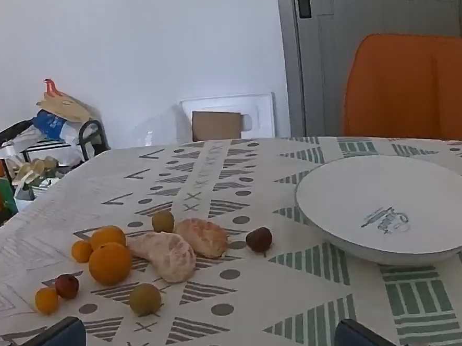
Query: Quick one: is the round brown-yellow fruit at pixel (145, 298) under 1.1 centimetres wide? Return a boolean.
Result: False
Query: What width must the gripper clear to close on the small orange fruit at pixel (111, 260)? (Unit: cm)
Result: 4.1 centimetres
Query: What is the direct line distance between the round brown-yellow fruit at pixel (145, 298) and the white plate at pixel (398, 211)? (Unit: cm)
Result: 28.1 centimetres
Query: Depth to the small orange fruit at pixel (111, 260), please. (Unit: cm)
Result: 36.0 centimetres
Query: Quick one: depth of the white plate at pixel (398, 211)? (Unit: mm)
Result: 392 millimetres
